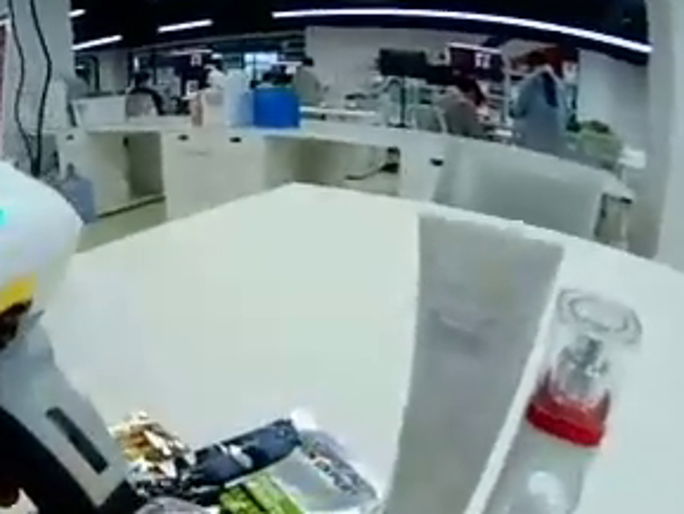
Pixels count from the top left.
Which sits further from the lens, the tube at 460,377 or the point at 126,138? I think the point at 126,138.
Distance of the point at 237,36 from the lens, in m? About 5.257 metres from the camera.
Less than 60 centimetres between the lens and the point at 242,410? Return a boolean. true
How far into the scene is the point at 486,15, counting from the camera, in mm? It's 4896 millimetres away.
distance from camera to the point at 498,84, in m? I'd say 4.685 metres.
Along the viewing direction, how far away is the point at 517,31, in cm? About 490.1 centimetres from the camera.
